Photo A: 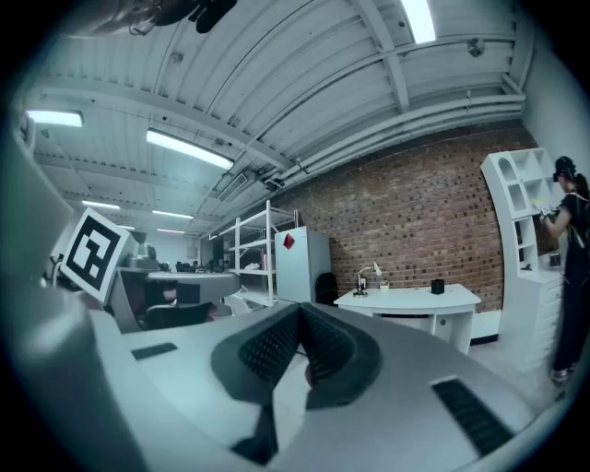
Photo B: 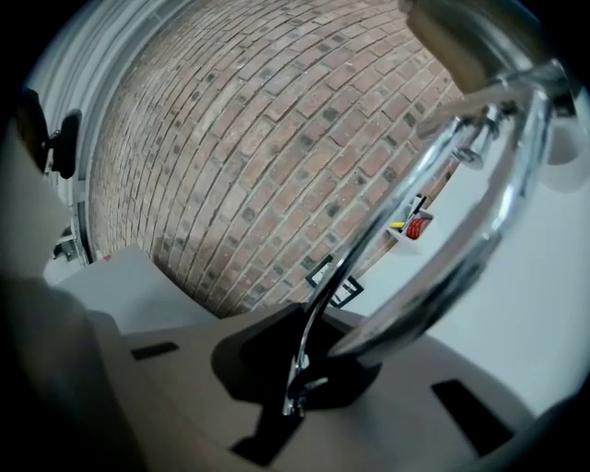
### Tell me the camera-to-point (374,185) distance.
Around 0.3 meters.

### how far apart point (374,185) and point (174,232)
approx 0.7 meters

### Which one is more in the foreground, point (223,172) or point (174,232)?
Point (223,172) is nearer.

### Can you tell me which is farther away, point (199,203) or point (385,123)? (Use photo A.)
That's point (199,203).

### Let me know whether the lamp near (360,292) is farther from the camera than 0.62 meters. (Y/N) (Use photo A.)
Y.

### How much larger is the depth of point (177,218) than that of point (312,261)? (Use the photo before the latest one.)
Point (177,218) is farther by 2.3 meters.

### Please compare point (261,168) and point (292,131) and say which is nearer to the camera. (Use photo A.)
It's point (292,131).

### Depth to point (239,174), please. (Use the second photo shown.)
It's 0.4 meters away.

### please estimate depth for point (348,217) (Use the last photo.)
Depth: 0.4 meters.

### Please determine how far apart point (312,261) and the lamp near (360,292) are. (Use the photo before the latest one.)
Around 0.6 meters.

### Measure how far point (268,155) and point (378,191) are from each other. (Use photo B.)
Close to 0.3 meters.

